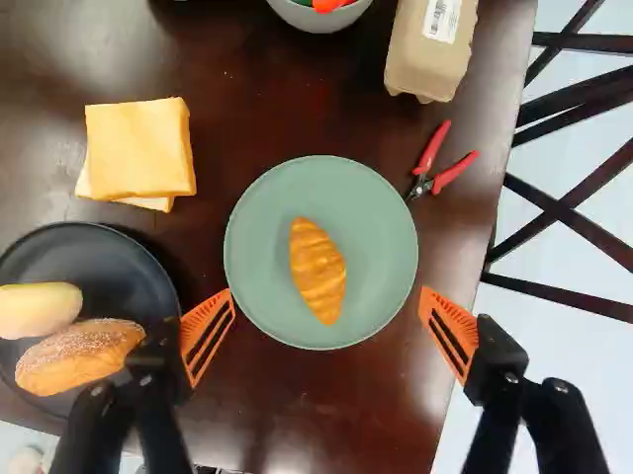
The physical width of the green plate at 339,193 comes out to 26cm.
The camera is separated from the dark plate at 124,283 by 31cm.
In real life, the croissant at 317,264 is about 12cm long.
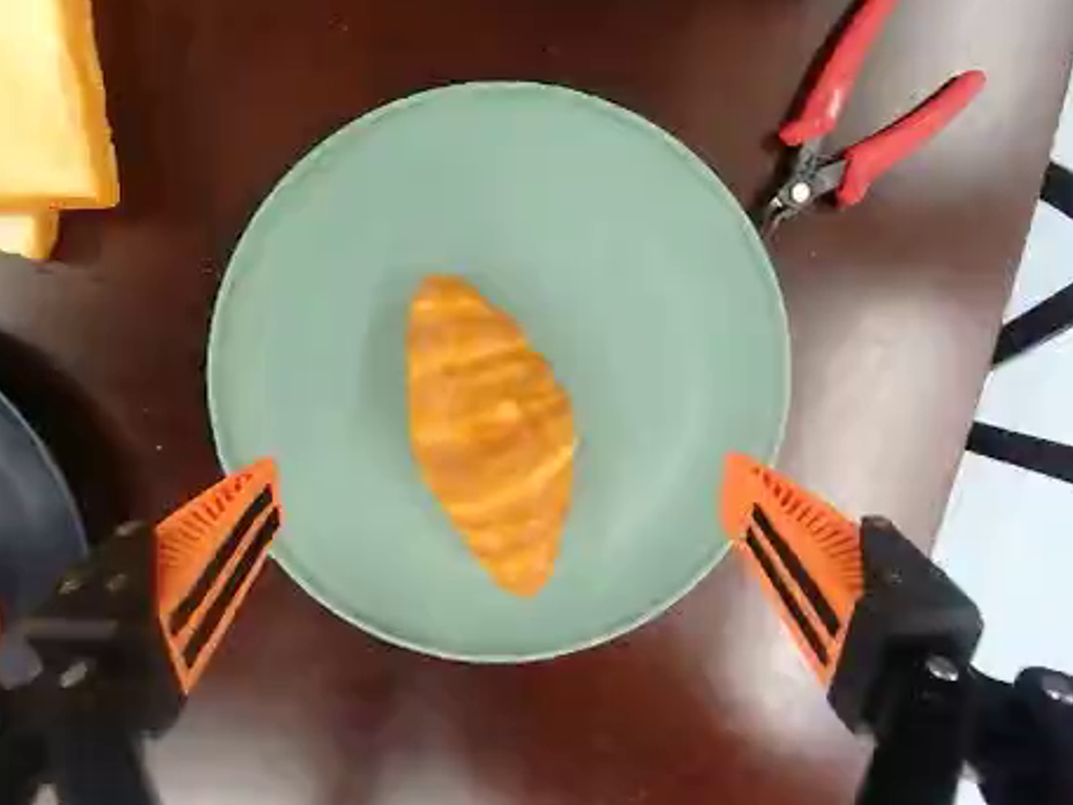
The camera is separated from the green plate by 25cm.
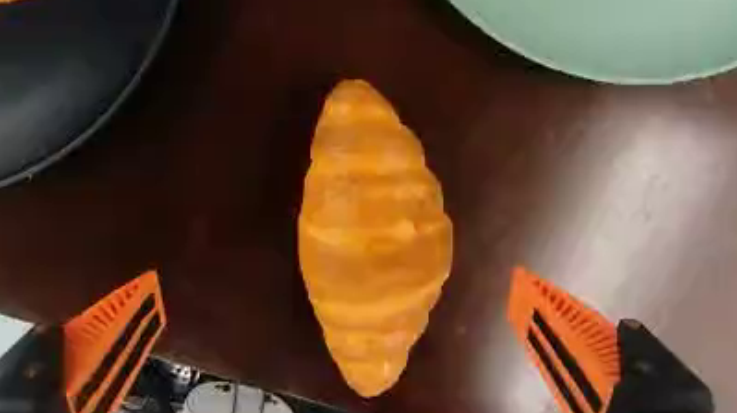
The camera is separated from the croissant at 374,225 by 17cm.
